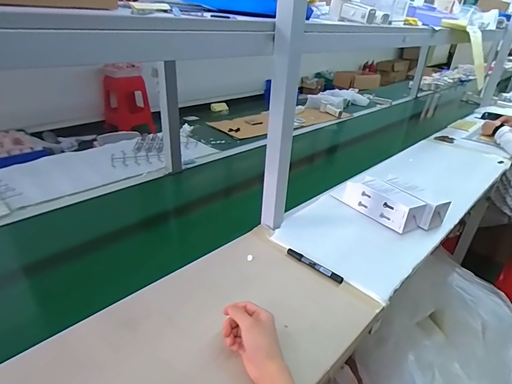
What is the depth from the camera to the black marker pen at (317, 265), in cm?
69.7
